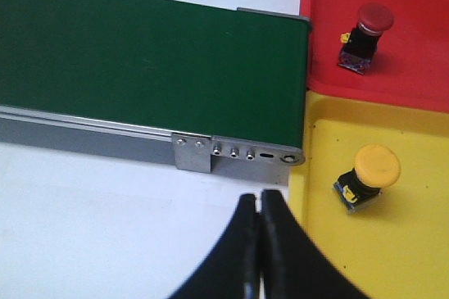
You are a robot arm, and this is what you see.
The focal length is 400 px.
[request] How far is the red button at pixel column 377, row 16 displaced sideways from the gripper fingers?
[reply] 11.7 cm right, approximately.
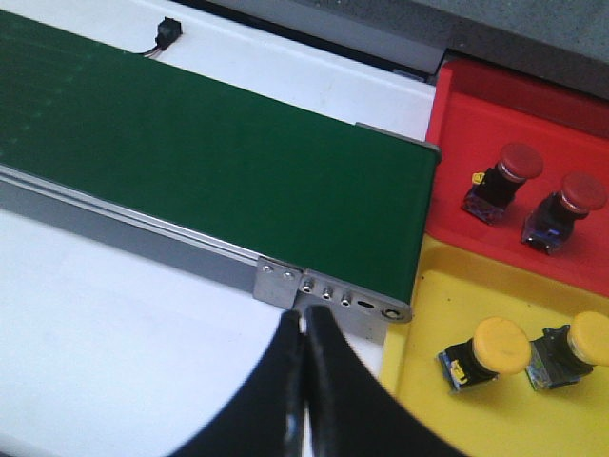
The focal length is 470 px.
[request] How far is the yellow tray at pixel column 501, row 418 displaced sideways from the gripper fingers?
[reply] 14.6 cm right, approximately.
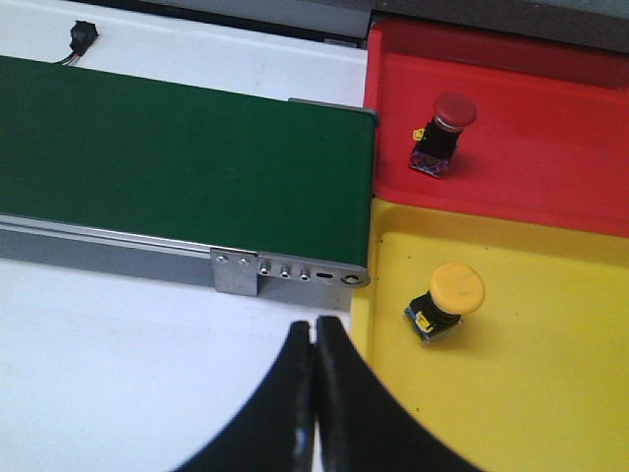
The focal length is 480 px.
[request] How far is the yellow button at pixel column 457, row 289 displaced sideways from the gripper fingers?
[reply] 9.4 cm right, approximately.
